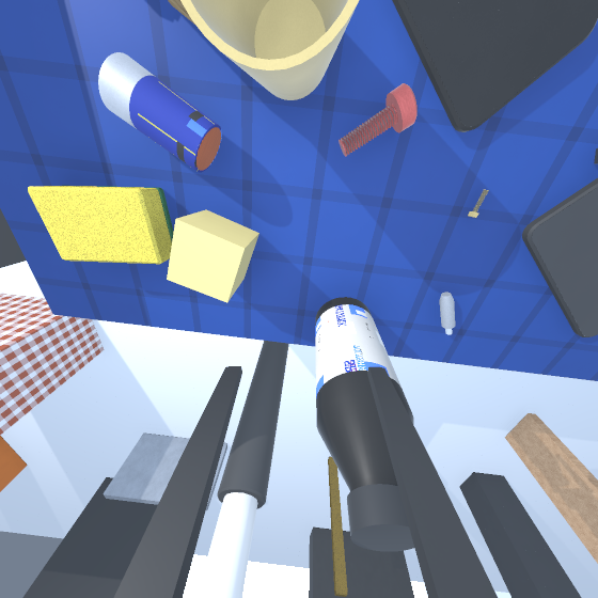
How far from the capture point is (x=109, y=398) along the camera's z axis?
1465mm

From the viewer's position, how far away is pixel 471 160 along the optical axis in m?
0.163

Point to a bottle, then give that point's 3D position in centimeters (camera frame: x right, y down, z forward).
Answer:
(358, 423), at (3.1, 6.4, 11.6)

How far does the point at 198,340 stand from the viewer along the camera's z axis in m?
1.183

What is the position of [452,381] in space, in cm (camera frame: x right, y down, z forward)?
(83.5, 45.1, 122.0)

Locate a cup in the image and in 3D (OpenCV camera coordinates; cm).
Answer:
(276,37), at (-1.4, -15.8, 13.6)

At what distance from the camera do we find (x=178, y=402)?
56.68 inches

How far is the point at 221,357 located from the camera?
48.49 inches

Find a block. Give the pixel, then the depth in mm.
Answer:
(210, 254), 158 mm

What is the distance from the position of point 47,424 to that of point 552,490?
3.187m

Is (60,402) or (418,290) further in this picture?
(60,402)

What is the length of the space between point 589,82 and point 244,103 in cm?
22.0

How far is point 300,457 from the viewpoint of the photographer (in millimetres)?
1670

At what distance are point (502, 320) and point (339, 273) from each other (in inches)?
6.78

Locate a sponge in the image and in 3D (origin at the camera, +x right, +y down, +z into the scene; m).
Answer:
[106,222], at (-0.146, -0.058, 0.170)

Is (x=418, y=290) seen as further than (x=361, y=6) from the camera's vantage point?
Yes

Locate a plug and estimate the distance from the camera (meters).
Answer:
(447, 312), 0.210 meters

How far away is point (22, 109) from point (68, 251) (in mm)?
102

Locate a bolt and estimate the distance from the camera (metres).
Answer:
[391, 115], 0.140 metres

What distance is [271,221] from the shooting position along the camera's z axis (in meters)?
0.191

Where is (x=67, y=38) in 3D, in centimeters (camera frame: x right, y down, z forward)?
(-14.9, -16.7, 14.4)

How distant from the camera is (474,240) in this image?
0.189m
